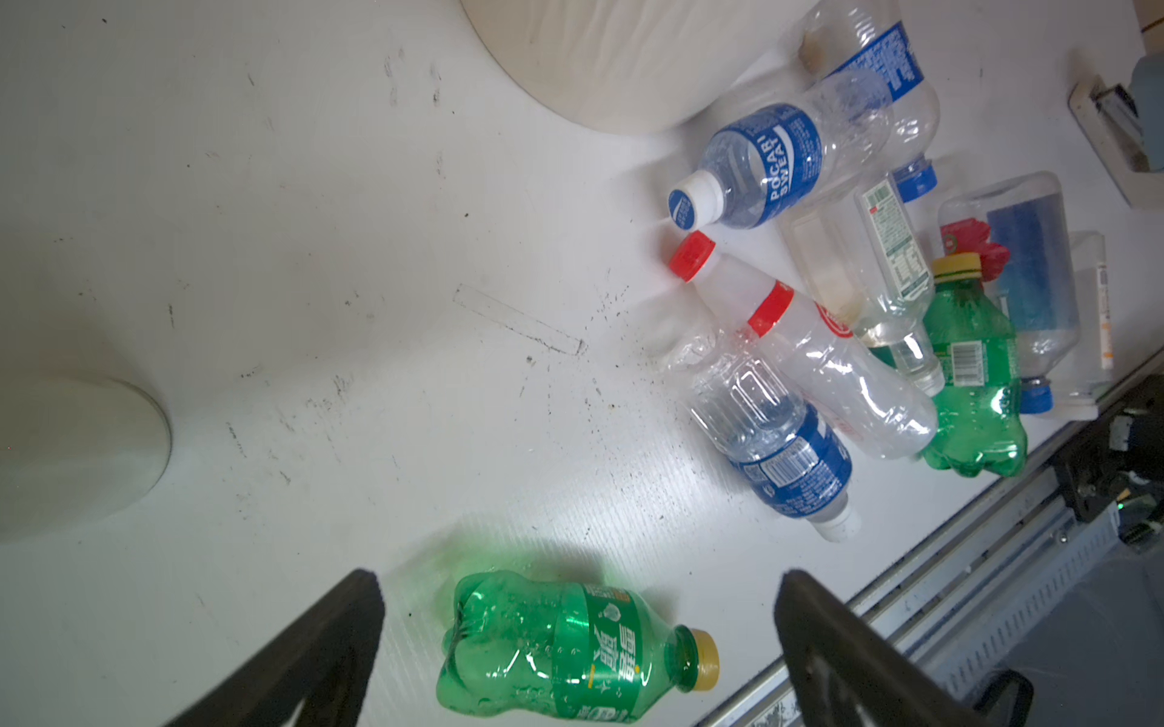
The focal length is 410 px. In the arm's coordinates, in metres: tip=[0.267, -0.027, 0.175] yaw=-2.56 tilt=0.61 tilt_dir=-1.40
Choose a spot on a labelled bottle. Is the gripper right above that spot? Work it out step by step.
Labelled bottle: at (802, 145)
Spot straight below the gripper: (509, 473)
Offset right in the picture: about 0.164 m
Offset up in the picture: about 0.184 m
Picture right, in the arm's axes = (cos(yaw), sin(yaw)) = (cos(-2.56), sin(-2.56)) = (-0.836, -0.549)
Picture up, in the arm's axes = (-sin(yaw), cos(yaw)) = (0.549, -0.836)
Move = offset right * picture right + offset up * picture up = 0.164 * (-0.836, -0.549) + 0.184 * (0.549, -0.836) = (-0.036, -0.244) m
Goal = tip + move = (0.267, -0.027) + (-0.036, -0.244) = (0.231, -0.271) m
Length of the move = sqrt((-0.036)^2 + (-0.244)^2) = 0.247 m
Lined up (within 0.02 m)? 0.247 >= 0.02, so no
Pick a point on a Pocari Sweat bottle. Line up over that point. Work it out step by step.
Pocari Sweat bottle: at (770, 432)
Spot straight below the gripper: (509, 473)
Offset right in the picture: about 0.145 m
Offset up in the picture: about 0.023 m
Picture right, in the arm's axes = (cos(yaw), sin(yaw)) = (cos(-2.56), sin(-2.56)) = (-0.836, -0.549)
Picture up, in the arm's axes = (-sin(yaw), cos(yaw)) = (0.549, -0.836)
Move = offset right * picture right + offset up * picture up = 0.145 * (-0.836, -0.549) + 0.023 * (0.549, -0.836) = (-0.109, -0.099) m
Goal = tip + move = (0.267, -0.027) + (-0.109, -0.099) = (0.158, -0.126) m
Length of the move = sqrt((-0.109)^2 + (-0.099)^2) = 0.147 m
Already lined up (within 0.02 m)? 0.147 >= 0.02, so no
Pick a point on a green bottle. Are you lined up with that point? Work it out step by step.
Green bottle: at (559, 649)
Spot straight below the gripper: (509, 473)
Offset right in the picture: about 0.020 m
Offset up in the picture: about -0.074 m
Picture right, in the arm's axes = (cos(yaw), sin(yaw)) = (cos(-2.56), sin(-2.56)) = (-0.836, -0.549)
Picture up, in the arm's axes = (-sin(yaw), cos(yaw)) = (0.549, -0.836)
Move = offset right * picture right + offset up * picture up = 0.020 * (-0.836, -0.549) + (-0.074) * (0.549, -0.836) = (-0.057, 0.051) m
Goal = tip + move = (0.267, -0.027) + (-0.057, 0.051) = (0.210, 0.024) m
Length of the move = sqrt((-0.057)^2 + 0.051^2) = 0.076 m
Lined up (within 0.02 m)? 0.076 >= 0.02, so no
